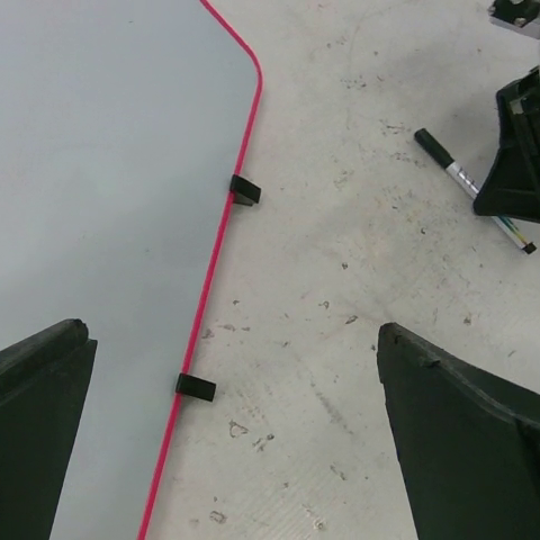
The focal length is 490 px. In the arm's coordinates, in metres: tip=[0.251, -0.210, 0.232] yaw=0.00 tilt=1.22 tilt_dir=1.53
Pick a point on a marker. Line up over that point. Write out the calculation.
Marker: pixel (428, 143)
Where the gripper would land: (213, 392)
Gap right in the picture ≈ 0.183 m
Gap up in the picture ≈ 0.221 m
Picture right, in the arm's axes = (cos(yaw), sin(yaw)) = (cos(0.00), sin(0.00)) = (1.000, 0.000)
Picture up, in the arm's axes = (-sin(yaw), cos(yaw)) = (0.000, 1.000)
Move = gap right × picture right + gap up × picture up = 0.183 × (1.000, 0.000) + 0.221 × (0.000, 1.000) = (0.183, 0.221) m
Target = tip + move = (0.251, -0.210) + (0.183, 0.221) = (0.434, 0.011) m
Length of the move = √(0.183² + 0.221²) = 0.287 m
Lined up to begin with (within 0.02 m)? 0.287 ≥ 0.02, so no
